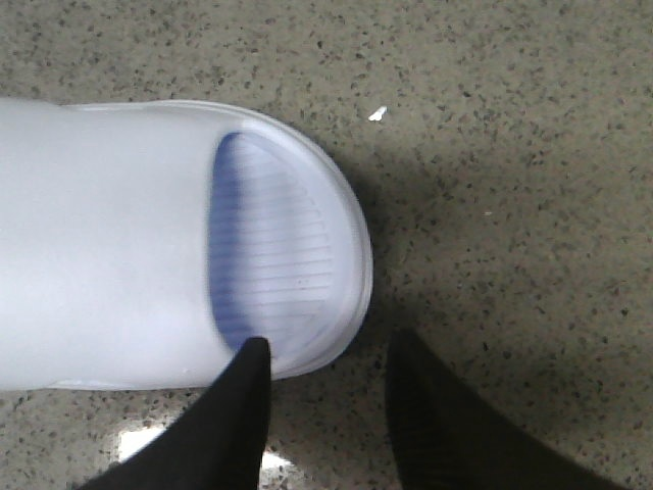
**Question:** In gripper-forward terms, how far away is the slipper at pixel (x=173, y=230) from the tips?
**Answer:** Roughly 3.6 centimeters

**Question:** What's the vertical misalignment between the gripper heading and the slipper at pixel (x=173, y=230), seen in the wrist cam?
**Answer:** Up by 2.2 centimeters

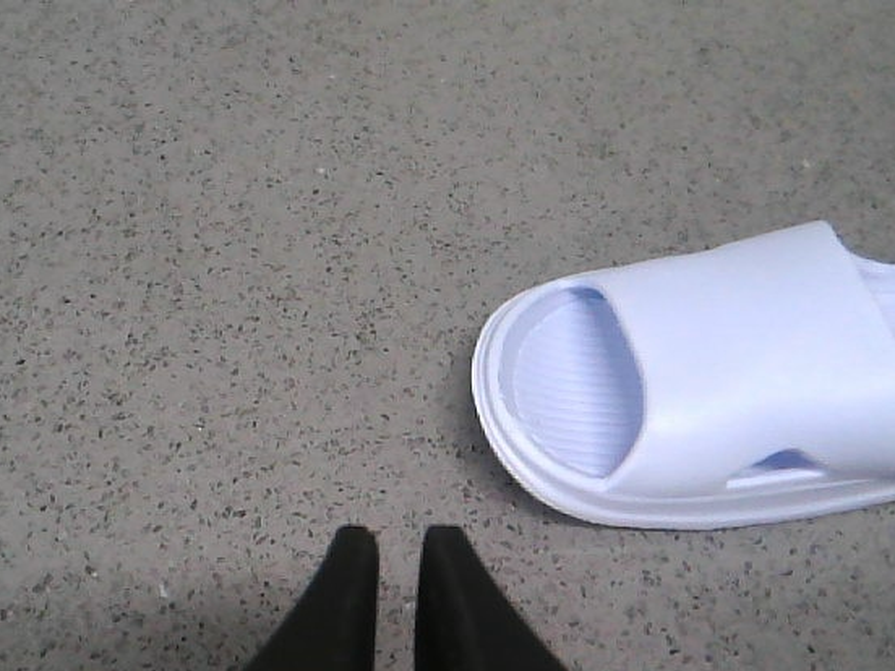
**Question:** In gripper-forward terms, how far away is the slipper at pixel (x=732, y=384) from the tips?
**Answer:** Roughly 12.5 centimeters

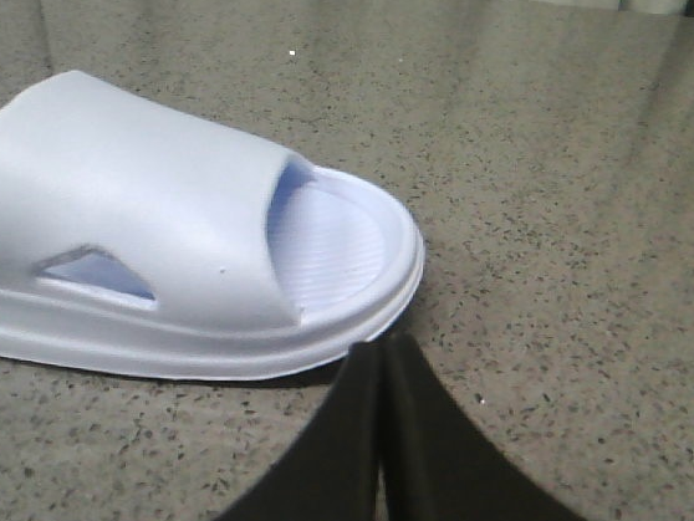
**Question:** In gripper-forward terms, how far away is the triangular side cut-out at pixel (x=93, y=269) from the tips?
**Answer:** Roughly 5.9 centimeters

